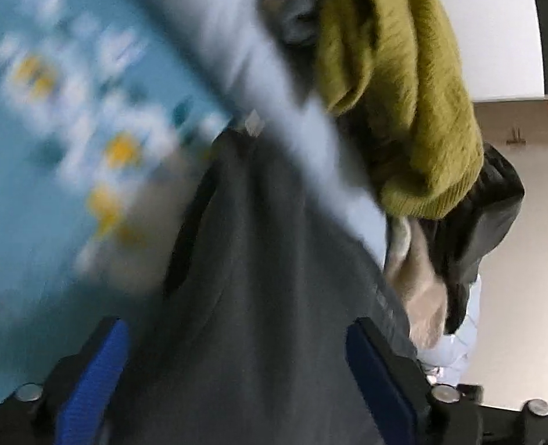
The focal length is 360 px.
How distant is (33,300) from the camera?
0.142 metres

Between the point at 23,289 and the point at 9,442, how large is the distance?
0.363 ft

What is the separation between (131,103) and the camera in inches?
7.30

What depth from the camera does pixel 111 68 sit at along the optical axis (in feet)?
0.573

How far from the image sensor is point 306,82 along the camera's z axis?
0.267m

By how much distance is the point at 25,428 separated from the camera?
0.182 ft

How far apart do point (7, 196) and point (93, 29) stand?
107mm

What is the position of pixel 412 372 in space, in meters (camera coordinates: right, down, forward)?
(0.040, 0.042, 0.089)

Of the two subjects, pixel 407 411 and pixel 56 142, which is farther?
pixel 56 142

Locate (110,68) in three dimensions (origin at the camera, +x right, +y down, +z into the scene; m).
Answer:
(-0.090, -0.088, 0.174)

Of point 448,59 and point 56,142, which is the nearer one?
point 56,142

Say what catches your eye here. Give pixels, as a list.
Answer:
- olive knit sweater (396,60)
- dark grey garment (257,338)

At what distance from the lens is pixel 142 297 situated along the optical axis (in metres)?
0.193

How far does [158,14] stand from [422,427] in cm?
25.2

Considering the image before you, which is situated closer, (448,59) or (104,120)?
(104,120)

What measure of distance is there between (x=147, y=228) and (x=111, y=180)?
3.5cm

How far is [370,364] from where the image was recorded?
3.97 inches

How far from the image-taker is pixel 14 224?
13.7 centimetres
